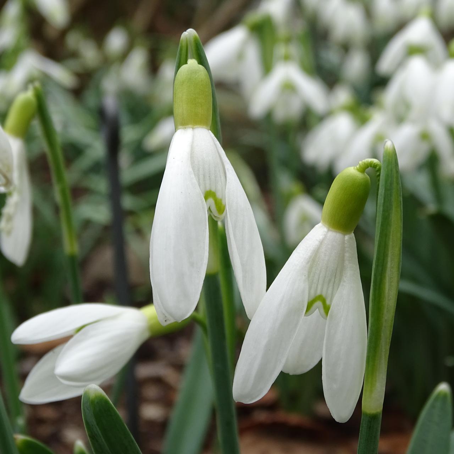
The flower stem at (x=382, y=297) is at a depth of 110 mm.
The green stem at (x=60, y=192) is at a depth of 157 mm.
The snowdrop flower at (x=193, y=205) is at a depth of 106 mm.
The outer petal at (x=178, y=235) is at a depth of 104 mm.
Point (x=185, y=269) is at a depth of 103 mm.
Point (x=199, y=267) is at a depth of 105 mm.
